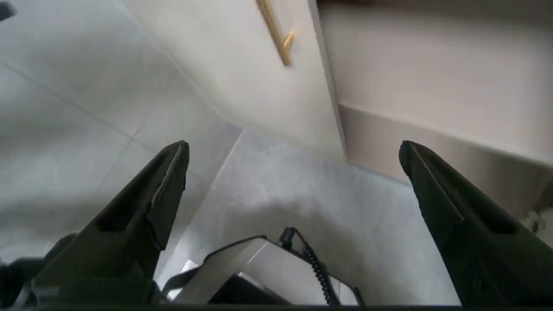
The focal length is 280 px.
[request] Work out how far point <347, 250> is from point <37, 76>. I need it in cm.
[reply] 79.6 cm
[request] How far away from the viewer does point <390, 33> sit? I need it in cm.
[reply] 55.8 cm
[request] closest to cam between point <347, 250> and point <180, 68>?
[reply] Point <180, 68>
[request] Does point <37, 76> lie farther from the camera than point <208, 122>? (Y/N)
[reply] N
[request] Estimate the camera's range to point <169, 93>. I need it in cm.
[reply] 70.9 cm
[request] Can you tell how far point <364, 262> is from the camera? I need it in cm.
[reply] 78.2 cm
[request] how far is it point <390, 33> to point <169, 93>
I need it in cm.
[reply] 52.2 cm
